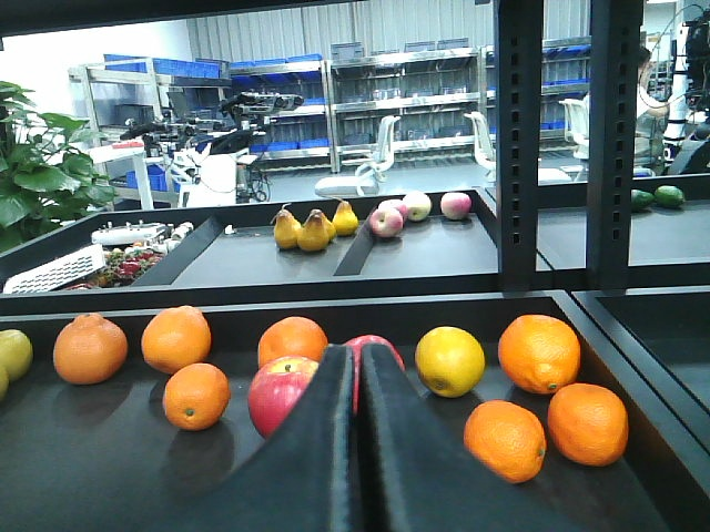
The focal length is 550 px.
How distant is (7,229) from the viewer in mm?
2231

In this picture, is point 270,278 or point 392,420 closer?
point 392,420

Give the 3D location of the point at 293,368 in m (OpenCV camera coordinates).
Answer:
(-0.067, 0.130, 0.596)

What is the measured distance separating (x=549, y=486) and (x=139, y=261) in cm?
103.7

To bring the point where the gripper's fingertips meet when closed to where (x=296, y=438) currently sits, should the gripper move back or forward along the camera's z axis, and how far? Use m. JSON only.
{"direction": "back", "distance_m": 0.041}

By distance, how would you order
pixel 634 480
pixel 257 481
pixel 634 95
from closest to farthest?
pixel 257 481 < pixel 634 480 < pixel 634 95

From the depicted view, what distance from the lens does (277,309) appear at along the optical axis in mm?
815

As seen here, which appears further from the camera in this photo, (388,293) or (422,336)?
(388,293)

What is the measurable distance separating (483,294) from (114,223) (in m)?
1.230

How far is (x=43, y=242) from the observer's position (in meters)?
1.397

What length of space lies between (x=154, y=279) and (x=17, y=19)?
0.621 m

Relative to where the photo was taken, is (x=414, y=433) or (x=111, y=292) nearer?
(x=414, y=433)

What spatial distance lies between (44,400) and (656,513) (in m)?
0.727

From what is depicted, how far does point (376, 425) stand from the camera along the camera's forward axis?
0.283ft

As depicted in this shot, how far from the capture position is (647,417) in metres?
0.495

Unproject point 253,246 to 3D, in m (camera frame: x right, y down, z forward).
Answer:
(-0.261, -0.006, 1.412)

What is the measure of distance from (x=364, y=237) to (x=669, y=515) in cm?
91.4

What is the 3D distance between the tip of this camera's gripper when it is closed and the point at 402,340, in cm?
70.7

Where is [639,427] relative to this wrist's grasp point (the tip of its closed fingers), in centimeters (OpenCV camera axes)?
(26.1, 13.4, 38.7)

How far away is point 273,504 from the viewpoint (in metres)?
0.062

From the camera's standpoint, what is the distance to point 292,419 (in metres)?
0.086

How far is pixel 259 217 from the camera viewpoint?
161.9cm

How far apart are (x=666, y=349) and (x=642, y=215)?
2.449 ft

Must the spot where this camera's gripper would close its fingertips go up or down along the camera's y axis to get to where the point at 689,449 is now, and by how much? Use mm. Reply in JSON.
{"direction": "down", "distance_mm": 133}

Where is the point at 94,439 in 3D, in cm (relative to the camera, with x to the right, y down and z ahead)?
(-30.4, 22.3, 64.6)

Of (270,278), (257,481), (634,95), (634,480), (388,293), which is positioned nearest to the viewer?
(257,481)

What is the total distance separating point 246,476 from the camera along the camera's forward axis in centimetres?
6.9
